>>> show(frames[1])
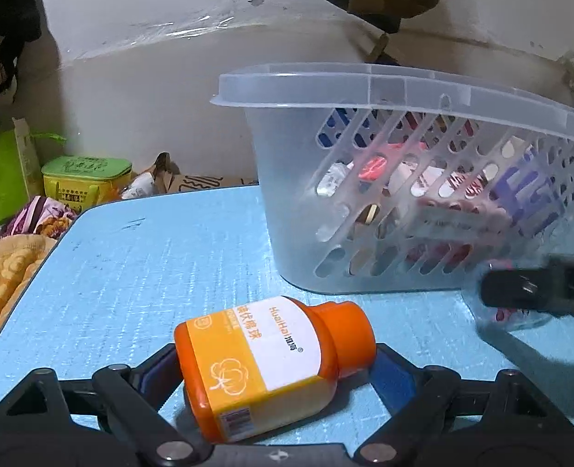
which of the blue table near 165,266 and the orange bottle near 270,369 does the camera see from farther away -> The blue table
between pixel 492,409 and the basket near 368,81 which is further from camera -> The basket near 368,81
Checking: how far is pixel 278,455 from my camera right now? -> About 55mm
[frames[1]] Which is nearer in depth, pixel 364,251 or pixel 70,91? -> Pixel 364,251
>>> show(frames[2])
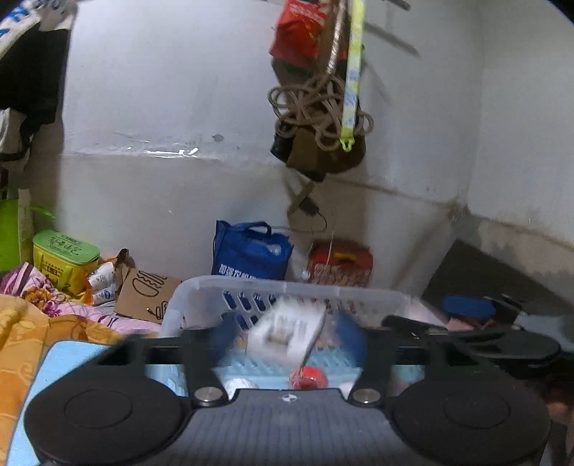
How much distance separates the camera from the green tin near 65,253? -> About 683mm
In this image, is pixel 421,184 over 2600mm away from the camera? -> No
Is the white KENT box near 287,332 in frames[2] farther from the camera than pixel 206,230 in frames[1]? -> No
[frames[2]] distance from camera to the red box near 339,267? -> About 1026mm
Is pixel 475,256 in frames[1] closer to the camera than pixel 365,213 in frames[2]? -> Yes
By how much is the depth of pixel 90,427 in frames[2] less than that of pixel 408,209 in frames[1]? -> 133mm
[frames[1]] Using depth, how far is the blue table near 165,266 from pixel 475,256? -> About 213mm
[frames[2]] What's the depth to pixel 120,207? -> About 807mm
